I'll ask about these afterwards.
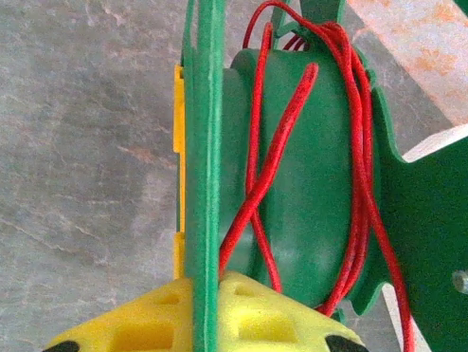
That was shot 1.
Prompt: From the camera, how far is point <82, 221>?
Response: Approx. 31.7 cm.

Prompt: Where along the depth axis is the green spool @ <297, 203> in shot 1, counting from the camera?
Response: Approx. 12.1 cm.

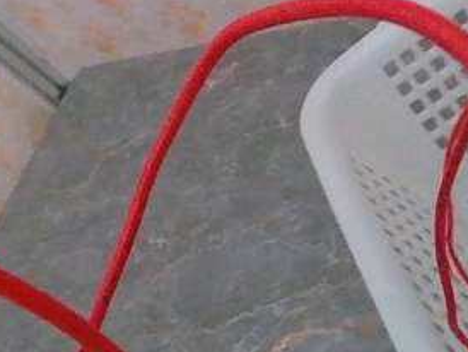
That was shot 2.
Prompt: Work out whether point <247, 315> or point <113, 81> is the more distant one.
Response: Point <113, 81>.

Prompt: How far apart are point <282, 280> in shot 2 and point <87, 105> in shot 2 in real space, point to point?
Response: Approx. 40.5 cm.

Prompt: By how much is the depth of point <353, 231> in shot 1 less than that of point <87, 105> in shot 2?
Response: 63.9 cm.

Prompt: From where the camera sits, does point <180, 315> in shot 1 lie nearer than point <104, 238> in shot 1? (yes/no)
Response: Yes.

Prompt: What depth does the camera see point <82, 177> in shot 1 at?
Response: Approx. 31.5 cm.

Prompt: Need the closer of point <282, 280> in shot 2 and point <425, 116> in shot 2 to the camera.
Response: Point <425, 116> in shot 2.

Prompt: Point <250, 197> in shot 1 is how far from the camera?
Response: Approx. 10.8 cm.

